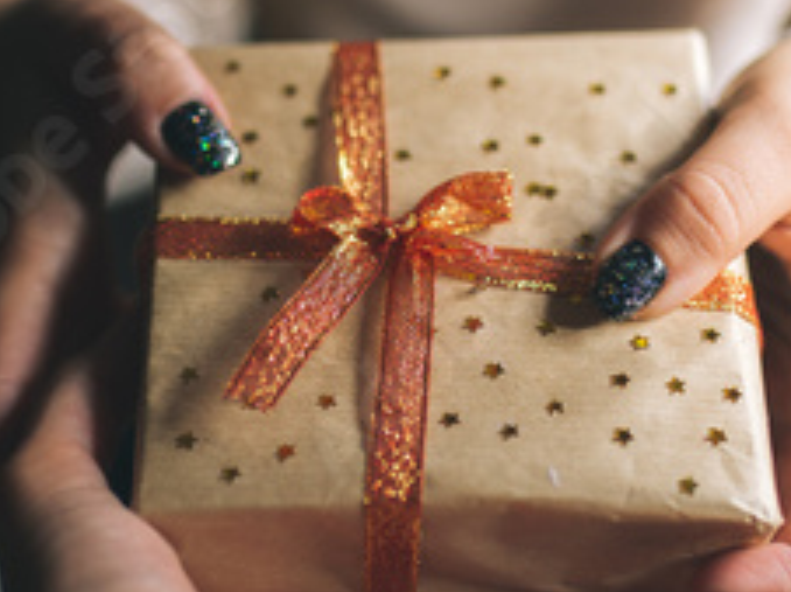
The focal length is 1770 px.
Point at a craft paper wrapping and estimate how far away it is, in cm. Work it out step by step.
Location: (509, 362)
Edges: (159, 523), (705, 117)
Apparent span = √((705 - 159)² + (523 - 117)²) = 680 px
Actual span ≈ 12.9 cm
Depth = focal length · actual span / apparent span = 1770 · 12.9 / 680 = 33.6 cm
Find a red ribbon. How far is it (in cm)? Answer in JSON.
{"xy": [407, 303], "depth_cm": 34.3}
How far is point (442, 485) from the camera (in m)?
0.324
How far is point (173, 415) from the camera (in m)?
0.335
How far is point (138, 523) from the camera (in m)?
0.325
